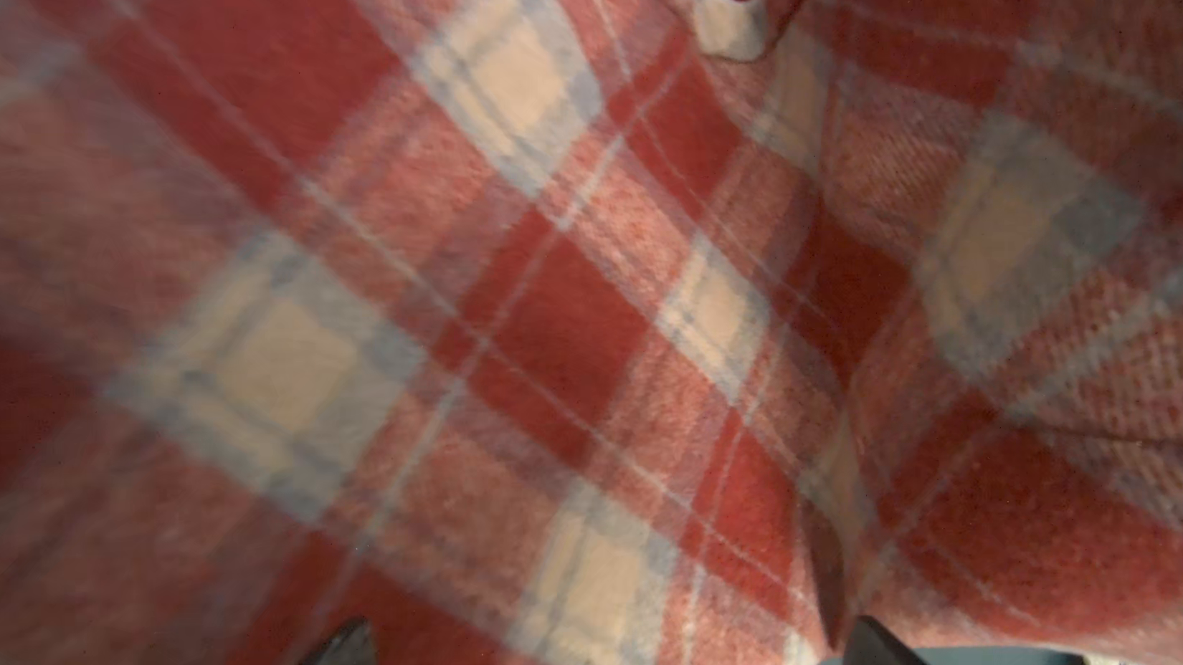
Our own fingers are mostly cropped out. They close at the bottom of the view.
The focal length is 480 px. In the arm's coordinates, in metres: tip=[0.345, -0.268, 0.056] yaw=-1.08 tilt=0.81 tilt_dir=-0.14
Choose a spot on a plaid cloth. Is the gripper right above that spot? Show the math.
Plaid cloth: pixel (597, 321)
Going straight down, the gripper lands at: (537, 614)
Error right in the picture ≈ 0.020 m
Error up in the picture ≈ 0.074 m
Picture right, in the arm's axes = (cos(yaw), sin(yaw)) = (cos(-1.08), sin(-1.08)) = (0.471, -0.882)
Picture up, in the arm's axes = (-sin(yaw), cos(yaw)) = (0.882, 0.471)
Move = error right * picture right + error up * picture up = 0.020 * (0.471, -0.882) + 0.074 * (0.882, 0.471) = (0.075, 0.017) m
New position = tip + move = (0.345, -0.268) + (0.075, 0.017) = (0.420, -0.251) m
Distance to move = sqrt(0.075^2 + 0.017^2) = 0.077 m
Lined up (within 0.02 m)? 0.077 >= 0.02, so no
